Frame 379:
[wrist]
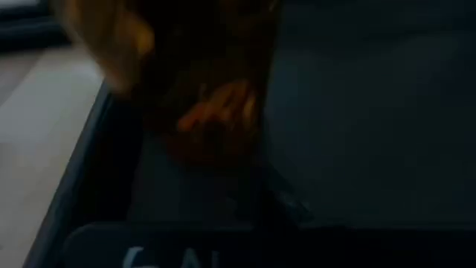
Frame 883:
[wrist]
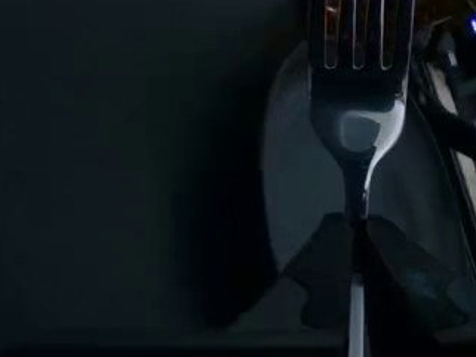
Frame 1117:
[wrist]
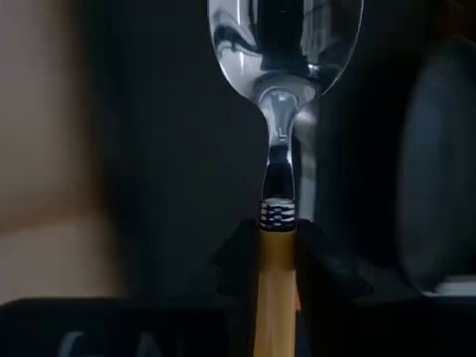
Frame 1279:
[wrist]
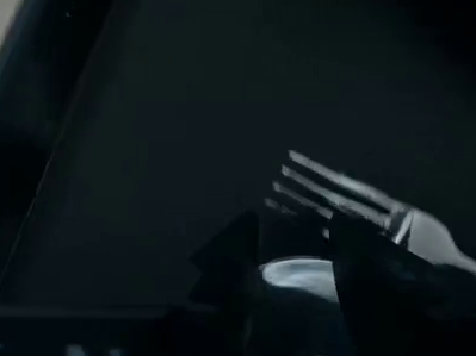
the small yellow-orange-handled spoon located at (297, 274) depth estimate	116 millimeters
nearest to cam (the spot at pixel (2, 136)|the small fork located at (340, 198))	the small fork located at (340, 198)
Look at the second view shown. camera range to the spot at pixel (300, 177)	280 millimeters
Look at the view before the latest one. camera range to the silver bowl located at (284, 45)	101 millimeters
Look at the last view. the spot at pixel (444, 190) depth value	108 millimeters
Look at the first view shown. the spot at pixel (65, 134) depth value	126 millimeters
